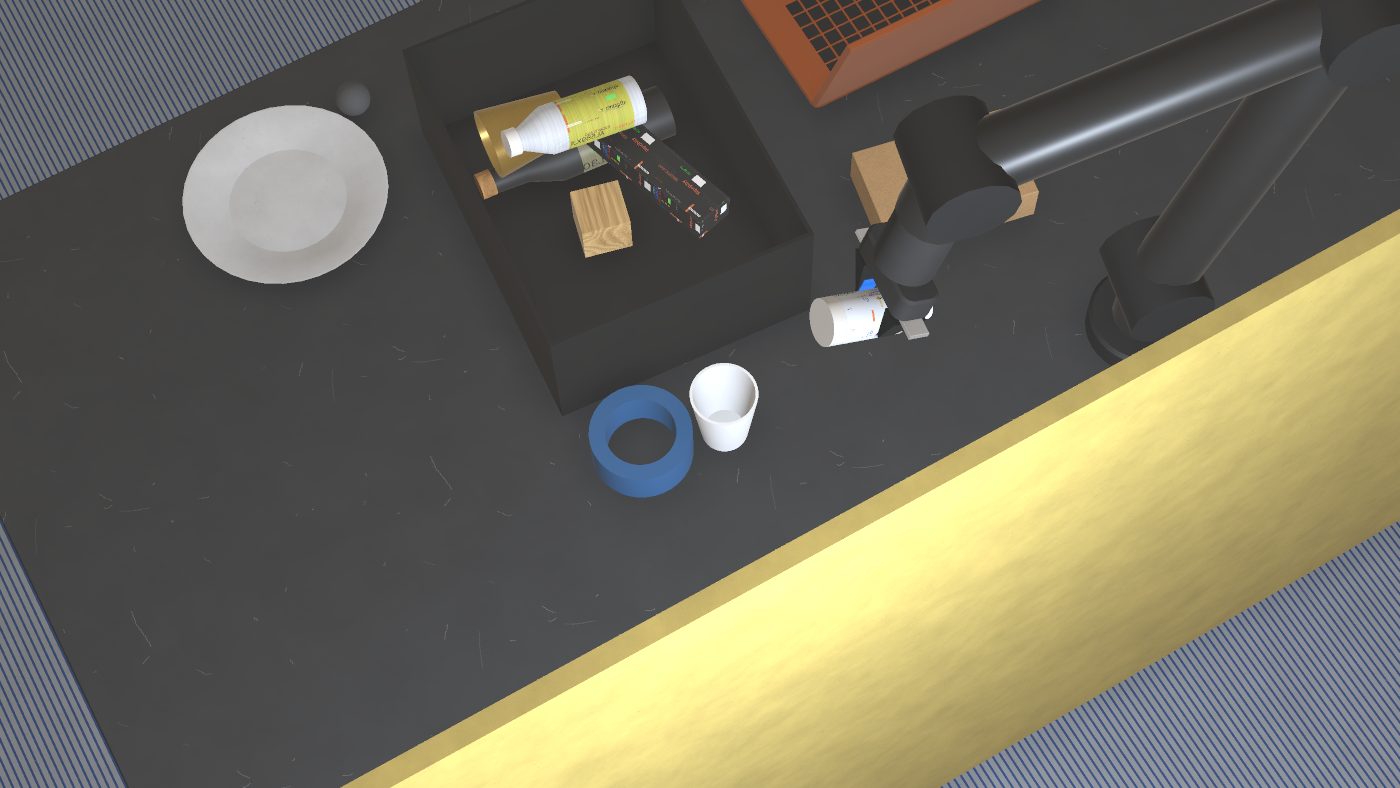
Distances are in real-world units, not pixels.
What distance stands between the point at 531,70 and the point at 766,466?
548 mm

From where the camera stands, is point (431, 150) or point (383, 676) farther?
point (431, 150)

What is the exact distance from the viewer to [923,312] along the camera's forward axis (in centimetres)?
217.9

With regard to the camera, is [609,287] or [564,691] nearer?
[564,691]

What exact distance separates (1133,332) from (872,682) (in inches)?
17.97

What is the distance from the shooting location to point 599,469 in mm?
2382

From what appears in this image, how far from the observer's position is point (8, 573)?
10.139ft

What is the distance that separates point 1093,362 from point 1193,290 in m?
0.175

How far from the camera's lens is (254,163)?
2574 mm

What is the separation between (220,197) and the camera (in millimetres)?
2552

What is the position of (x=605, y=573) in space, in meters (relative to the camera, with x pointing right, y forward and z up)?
(-0.099, 2.358, -0.189)

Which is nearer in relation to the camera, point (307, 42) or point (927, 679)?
point (927, 679)

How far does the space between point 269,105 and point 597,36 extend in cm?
39.2

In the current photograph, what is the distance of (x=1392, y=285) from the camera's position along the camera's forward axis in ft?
6.892

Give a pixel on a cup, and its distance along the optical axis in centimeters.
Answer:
[724, 404], 242.1 centimeters

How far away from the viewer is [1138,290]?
2.326m

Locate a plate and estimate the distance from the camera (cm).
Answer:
(285,194), 255.6 cm

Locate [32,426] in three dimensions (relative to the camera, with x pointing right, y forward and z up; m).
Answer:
(-0.727, 2.442, -0.035)

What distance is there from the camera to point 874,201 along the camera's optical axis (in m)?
2.483
